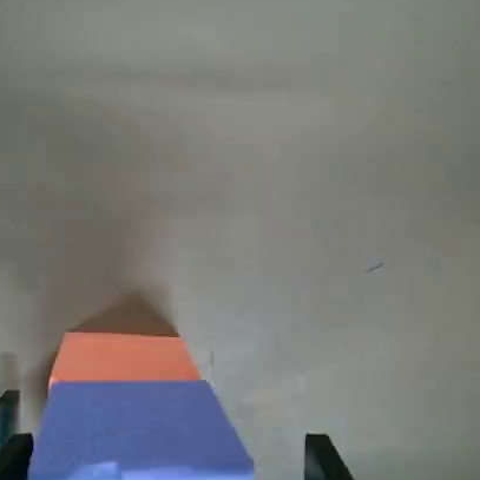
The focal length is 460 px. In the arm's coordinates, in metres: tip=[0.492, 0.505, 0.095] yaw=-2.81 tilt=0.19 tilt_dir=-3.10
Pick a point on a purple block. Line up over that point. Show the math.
Purple block: at (139, 440)
Spot straight below the gripper: (173, 437)
Error right in the image ≈ -0.012 m
Error up in the image ≈ 0.019 m
Image right, in the arm's axes = (cos(yaw), sin(yaw)) = (cos(-2.81), sin(-2.81)) = (-0.946, -0.326)
Image up, in the arm's axes = (-sin(yaw), cos(yaw)) = (0.326, -0.946)
Move = error right × image right + error up × image up = -0.012 × (-0.946, -0.326) + 0.019 × (0.326, -0.946) = (0.018, -0.014) m
New position = tip + move = (0.492, 0.505) + (0.018, -0.014) = (0.510, 0.491) m
Length of the move = √(0.018² + (-0.014)²) = 0.023 m
Lined up to begin with (within 0.02 m)? 0.023 ≥ 0.02, so no
